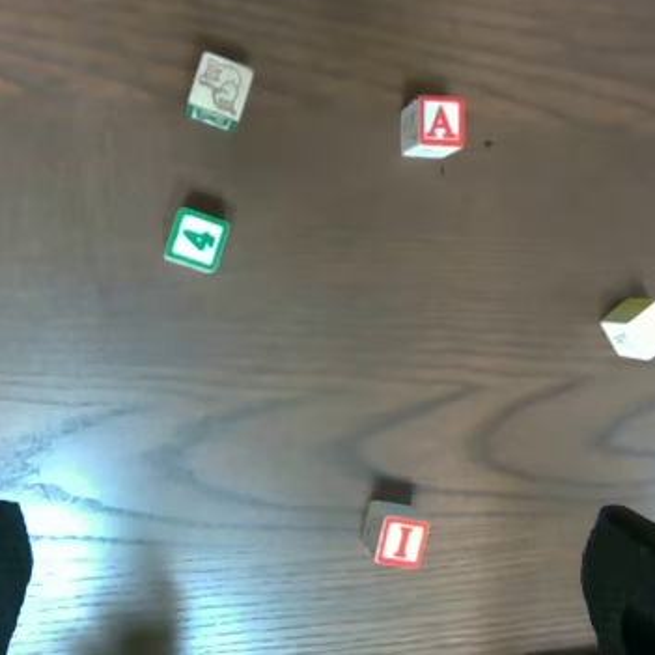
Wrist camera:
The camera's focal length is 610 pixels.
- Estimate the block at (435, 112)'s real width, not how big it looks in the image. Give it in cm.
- About 3.8cm
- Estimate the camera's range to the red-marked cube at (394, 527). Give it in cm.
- About 37.3cm
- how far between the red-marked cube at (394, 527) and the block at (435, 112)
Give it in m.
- About 0.253m
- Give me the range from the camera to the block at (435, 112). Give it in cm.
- About 36.4cm
